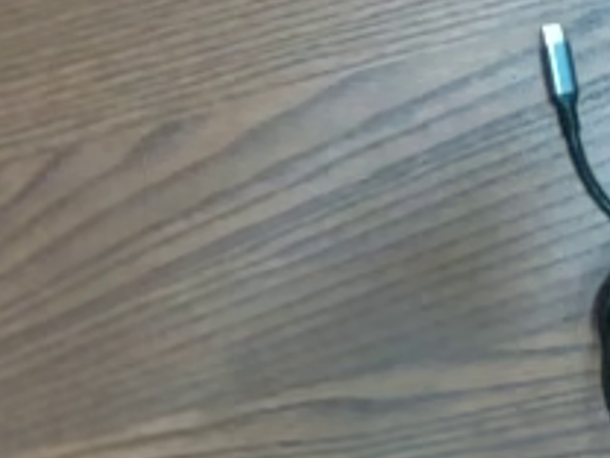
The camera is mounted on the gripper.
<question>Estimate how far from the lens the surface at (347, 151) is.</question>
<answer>389 mm</answer>
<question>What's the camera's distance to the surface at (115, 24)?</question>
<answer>412 mm</answer>
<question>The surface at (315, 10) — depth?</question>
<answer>391 mm</answer>
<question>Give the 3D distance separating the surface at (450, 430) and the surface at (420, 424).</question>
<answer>12 mm</answer>
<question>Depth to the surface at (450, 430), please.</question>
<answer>382 mm</answer>
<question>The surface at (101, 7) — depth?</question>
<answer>414 mm</answer>
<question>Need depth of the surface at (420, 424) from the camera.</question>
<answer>385 mm</answer>
